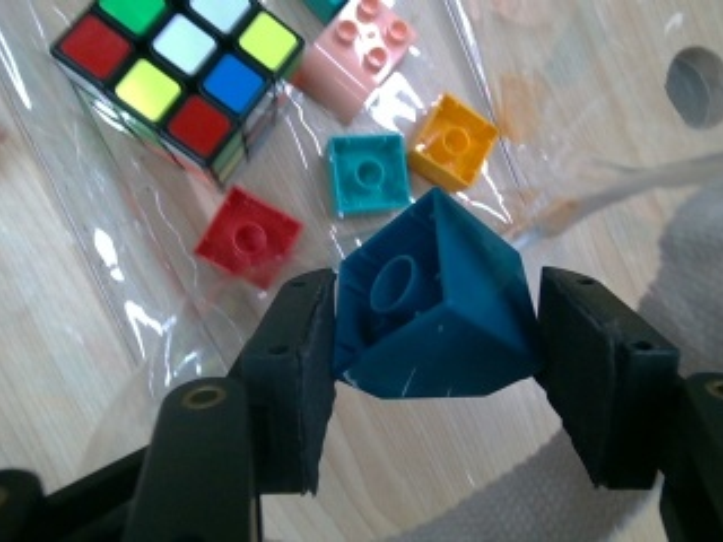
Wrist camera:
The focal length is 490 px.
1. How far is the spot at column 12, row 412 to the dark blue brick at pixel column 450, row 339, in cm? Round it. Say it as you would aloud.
twenty centimetres
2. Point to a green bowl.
can't see any green bowl
